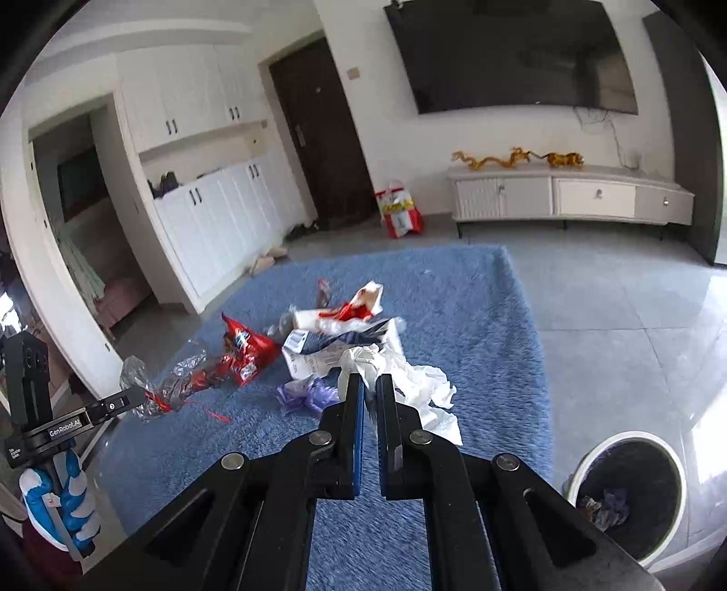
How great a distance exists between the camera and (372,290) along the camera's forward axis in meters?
0.38

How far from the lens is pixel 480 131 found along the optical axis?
4.582 ft

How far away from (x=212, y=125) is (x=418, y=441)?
8.916 ft

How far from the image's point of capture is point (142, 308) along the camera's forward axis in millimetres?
2629

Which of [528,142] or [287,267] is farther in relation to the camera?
[528,142]

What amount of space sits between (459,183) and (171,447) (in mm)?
1670

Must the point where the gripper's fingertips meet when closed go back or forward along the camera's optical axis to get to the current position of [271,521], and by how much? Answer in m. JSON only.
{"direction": "back", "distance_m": 0.086}

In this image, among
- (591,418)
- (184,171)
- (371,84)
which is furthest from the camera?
(184,171)

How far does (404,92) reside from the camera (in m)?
1.42

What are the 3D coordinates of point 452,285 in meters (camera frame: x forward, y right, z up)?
(0.392, 0.119, 0.034)

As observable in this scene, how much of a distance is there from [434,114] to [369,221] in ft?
3.84

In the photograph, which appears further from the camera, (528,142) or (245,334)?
(528,142)

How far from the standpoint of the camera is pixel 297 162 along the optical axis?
8.587 ft

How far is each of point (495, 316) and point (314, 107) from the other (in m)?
2.86

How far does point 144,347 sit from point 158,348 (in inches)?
12.41

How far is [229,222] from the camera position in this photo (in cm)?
210.4

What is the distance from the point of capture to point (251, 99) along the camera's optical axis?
6.712ft

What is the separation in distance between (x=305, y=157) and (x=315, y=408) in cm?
297.6

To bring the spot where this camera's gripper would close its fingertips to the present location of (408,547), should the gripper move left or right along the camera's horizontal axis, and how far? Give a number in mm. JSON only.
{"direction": "right", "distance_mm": 26}

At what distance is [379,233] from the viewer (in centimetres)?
208.1

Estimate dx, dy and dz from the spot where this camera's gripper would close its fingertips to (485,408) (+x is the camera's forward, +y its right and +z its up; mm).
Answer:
(93, 101, -51)

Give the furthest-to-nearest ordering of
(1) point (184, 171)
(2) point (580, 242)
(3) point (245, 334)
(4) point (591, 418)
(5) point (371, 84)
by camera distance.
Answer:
(1) point (184, 171) → (5) point (371, 84) → (2) point (580, 242) → (4) point (591, 418) → (3) point (245, 334)

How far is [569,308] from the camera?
884mm

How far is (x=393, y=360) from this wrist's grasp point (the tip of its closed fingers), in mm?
24

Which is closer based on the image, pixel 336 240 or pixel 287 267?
pixel 287 267

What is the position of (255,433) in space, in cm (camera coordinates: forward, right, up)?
(26.5, -12.3, -13.4)

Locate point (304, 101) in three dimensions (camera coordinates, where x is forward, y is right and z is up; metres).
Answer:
(2.202, -0.654, 2.103)
